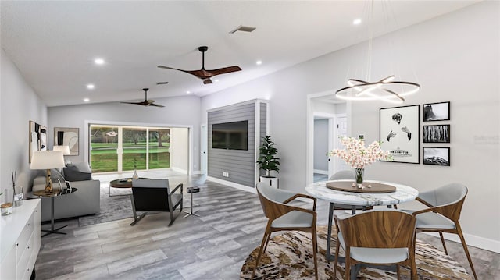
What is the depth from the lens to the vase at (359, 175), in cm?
295.7
